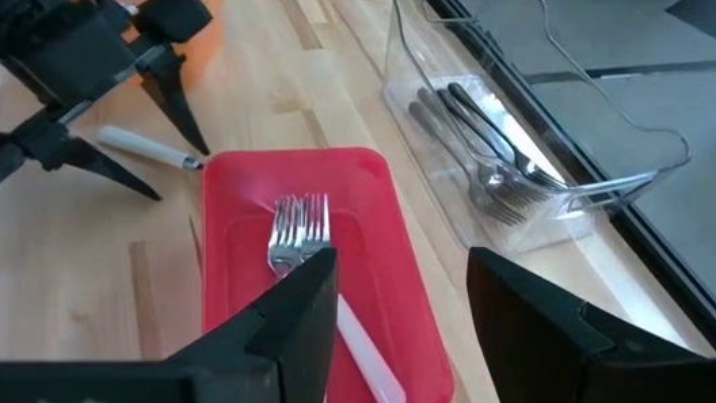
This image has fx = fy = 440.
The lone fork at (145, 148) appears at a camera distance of 365 millimeters.
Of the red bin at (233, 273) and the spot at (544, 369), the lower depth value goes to the spot at (544, 369).
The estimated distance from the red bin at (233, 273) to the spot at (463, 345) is 171 millimeters.
